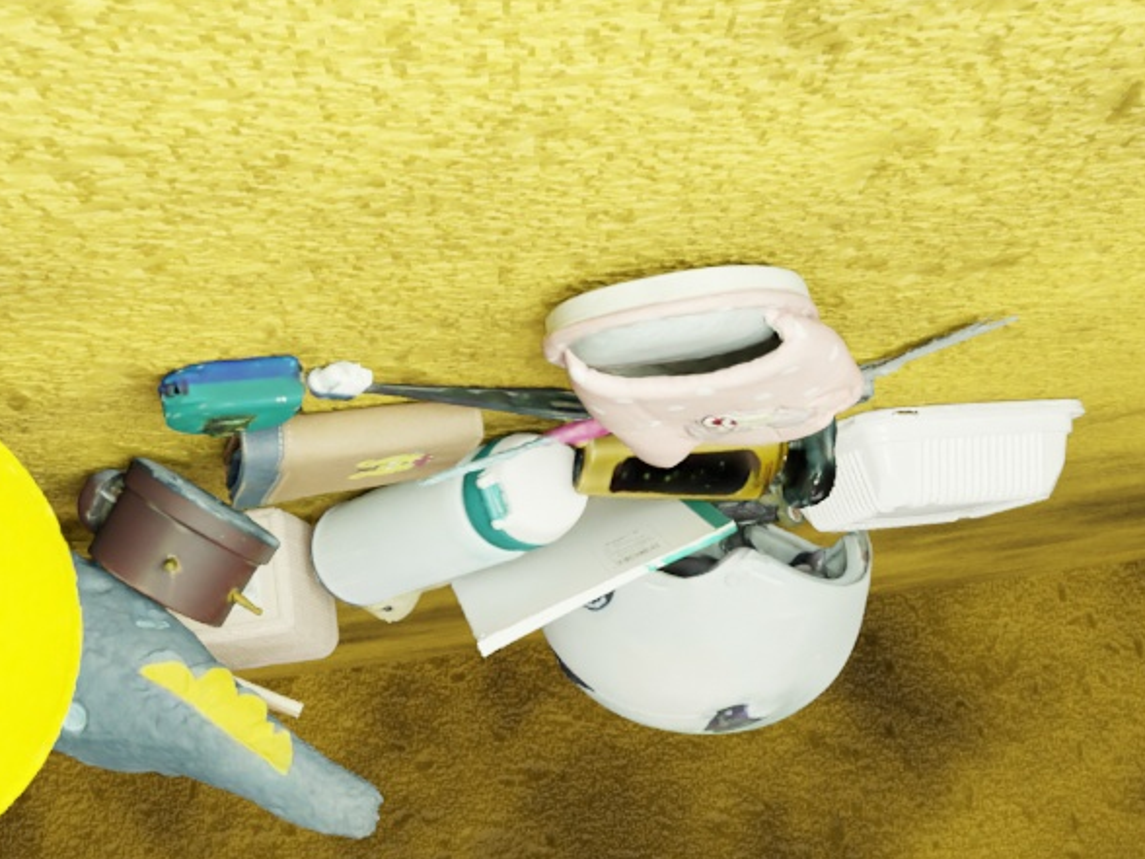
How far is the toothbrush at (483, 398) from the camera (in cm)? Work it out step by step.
Opposite edges: (303, 376), (582, 403)
Actual size across the view ≈ 12.5 cm
Apparent size = sqrt((582 - 303)^2 + (403 - 376)^2) = 280 px
Focal length ≈ 1790 px
Depth = focal length * actual size / apparent size = 1790 * 12.5 / 280 = 79.9 cm
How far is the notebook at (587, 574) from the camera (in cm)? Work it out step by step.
Opposite edges: (467, 623), (712, 503)
Actual size across the view ≈ 15.6 cm
Apparent size = sqrt((712 - 467)^2 + (623 - 503)^2) = 273 px
Depth = focal length * actual size / apparent size = 1790 * 15.6 / 273 = 102.3 cm
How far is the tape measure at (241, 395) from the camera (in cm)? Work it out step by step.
Opposite edges: (162, 407), (304, 383)
Actual size across the view ≈ 5.8 cm
Apparent size = sqrt((304 - 162)^2 + (407 - 383)^2) = 144 px
Depth = focal length * actual size / apparent size = 1790 * 5.8 / 144 = 72.1 cm
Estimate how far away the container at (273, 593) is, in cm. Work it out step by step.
Opposite edges: (261, 508), (260, 669)
Actual size across the view ≈ 10.1 cm
Apparent size = sqrt((261 - 260)^2 + (669 - 508)^2) = 161 px
Depth = focal length * actual size / apparent size = 1790 * 10.1 / 161 = 112.3 cm
